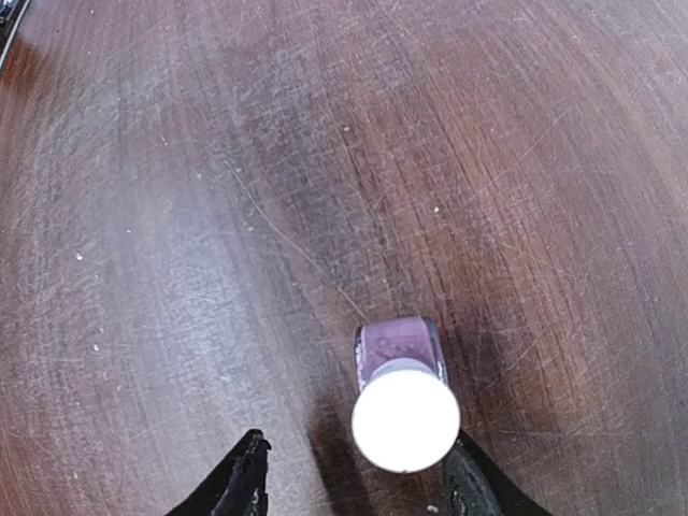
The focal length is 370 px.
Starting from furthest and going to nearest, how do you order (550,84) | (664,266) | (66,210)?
(66,210)
(550,84)
(664,266)

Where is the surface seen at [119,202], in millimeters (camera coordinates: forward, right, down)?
(144, -105, -24)

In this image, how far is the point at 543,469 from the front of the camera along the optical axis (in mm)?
97

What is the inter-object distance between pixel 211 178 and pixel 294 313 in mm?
65

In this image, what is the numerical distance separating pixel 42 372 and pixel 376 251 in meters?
0.175

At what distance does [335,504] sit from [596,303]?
11.3cm

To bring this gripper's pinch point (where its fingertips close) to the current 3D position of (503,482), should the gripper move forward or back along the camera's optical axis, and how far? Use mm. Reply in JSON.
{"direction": "back", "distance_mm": 28}

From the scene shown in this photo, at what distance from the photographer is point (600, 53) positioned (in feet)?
0.419

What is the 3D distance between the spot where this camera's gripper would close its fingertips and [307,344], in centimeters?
3.9

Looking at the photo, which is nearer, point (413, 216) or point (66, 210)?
point (413, 216)

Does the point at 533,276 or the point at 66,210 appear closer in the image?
the point at 533,276

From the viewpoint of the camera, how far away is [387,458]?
4.7 centimetres

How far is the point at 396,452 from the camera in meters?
0.047

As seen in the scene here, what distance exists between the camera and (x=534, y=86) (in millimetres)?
128

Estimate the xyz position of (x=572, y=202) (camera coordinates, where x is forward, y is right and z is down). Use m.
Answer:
(0.115, 0.082, -0.019)

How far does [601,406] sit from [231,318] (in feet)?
0.443

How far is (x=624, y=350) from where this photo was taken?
0.331 ft

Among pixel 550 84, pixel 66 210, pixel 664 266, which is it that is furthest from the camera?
pixel 66 210

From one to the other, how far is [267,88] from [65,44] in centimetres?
22.0

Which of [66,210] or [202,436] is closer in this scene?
[202,436]

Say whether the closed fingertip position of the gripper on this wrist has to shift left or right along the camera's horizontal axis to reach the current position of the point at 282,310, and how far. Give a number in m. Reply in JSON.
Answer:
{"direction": "left", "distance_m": 0.024}

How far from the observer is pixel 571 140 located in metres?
0.121

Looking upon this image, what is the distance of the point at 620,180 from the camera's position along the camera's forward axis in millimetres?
114

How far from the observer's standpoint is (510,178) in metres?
0.121

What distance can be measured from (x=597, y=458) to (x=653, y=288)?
0.065m

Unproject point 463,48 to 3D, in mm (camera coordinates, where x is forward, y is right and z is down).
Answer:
(136, 50, -90)

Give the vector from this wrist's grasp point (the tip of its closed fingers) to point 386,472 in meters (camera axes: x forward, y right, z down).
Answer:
(0.013, 0.011, 0.016)
